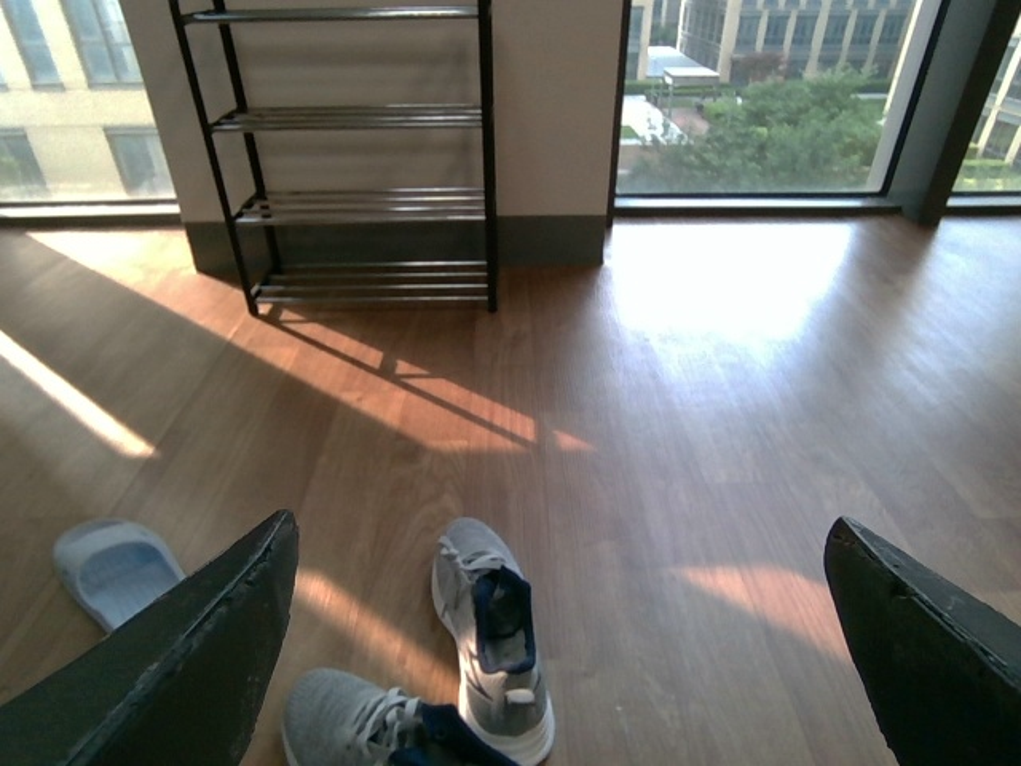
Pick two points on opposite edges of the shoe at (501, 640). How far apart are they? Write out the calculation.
Physical span ≈ 6.6 cm
Edges: (458, 648), (534, 635)
Span in pixels = √((534 − 458)² + (648 − 635)²) = 77 px
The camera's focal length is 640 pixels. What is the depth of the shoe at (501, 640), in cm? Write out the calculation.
Depth = focal length × physical span / span in pixels = 640 × 6.6 / 77 = 54.9 cm
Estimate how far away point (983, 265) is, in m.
1.434
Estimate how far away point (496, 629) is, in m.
0.524
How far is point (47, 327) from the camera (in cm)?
117.8
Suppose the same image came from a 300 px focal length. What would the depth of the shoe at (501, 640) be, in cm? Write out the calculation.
Depth = focal length × physical span / span in pixels = 300 × 6.6 / 77 = 25.7 cm
